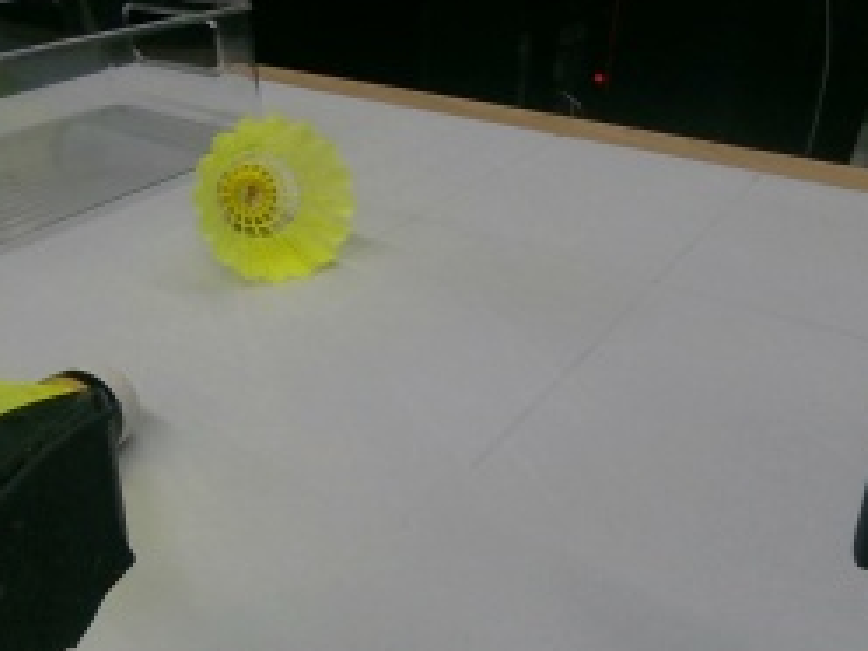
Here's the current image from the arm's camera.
Prompt: How wide must the gripper open to fit around the yellow plastic shuttlecock at (274,194)? Roughly is fine.
Response: 6 centimetres

Prompt: depth of the yellow plastic shuttlecock at (274,194)
Roughly is fine.
Response: 32 centimetres

